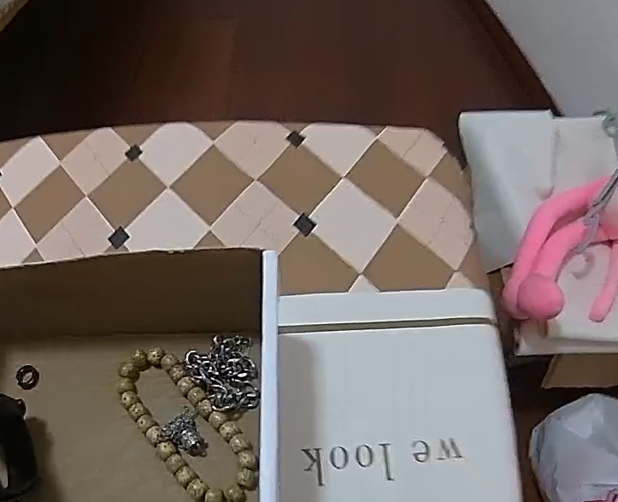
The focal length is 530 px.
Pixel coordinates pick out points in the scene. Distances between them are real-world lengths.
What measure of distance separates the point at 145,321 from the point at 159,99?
1.016 meters

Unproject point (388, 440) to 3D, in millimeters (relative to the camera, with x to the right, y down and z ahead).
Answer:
(41, 95, 254)

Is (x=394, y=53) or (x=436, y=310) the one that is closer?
(x=436, y=310)

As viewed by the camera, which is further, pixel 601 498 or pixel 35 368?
pixel 601 498

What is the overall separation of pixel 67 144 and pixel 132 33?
3.872 feet

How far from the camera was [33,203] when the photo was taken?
1.156ft

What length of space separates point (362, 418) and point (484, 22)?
1538mm

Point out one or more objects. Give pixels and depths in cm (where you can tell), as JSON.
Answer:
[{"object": "beaded bracelet", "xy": [189, 429]}, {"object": "heavy silver chain", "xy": [225, 372]}, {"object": "desk", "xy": [206, 177], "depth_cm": 36.6}]

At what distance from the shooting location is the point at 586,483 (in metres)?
0.538

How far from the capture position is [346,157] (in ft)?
1.254

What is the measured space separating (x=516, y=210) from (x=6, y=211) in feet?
2.034

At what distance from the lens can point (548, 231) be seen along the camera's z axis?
657mm

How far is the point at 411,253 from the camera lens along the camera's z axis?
0.330 m

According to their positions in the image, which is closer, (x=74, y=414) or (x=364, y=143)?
(x=74, y=414)

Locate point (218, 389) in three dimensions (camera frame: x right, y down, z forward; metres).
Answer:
(-0.047, 0.070, 0.261)

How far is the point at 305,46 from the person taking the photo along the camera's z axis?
1332 millimetres

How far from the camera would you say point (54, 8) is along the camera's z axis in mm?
1553

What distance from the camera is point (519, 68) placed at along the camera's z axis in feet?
4.174
